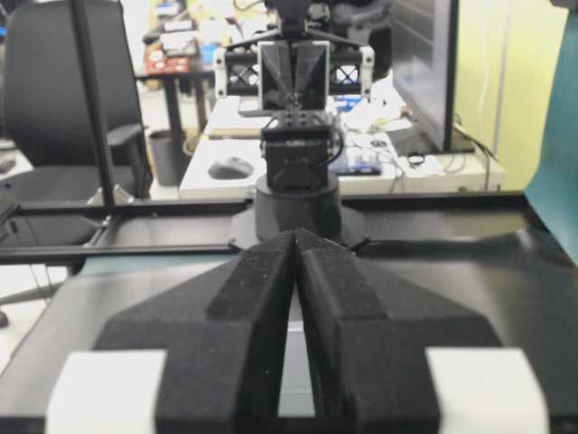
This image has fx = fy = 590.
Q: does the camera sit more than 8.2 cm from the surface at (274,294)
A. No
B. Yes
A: B. Yes
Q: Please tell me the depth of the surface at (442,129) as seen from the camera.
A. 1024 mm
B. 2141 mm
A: A. 1024 mm
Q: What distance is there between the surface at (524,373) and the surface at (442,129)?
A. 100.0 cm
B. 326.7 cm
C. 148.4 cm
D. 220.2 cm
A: A. 100.0 cm
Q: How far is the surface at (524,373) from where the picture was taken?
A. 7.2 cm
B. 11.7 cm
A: A. 7.2 cm
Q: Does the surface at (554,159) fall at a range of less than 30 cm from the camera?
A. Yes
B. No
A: B. No
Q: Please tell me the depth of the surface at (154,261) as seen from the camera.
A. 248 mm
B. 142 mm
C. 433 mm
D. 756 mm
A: D. 756 mm
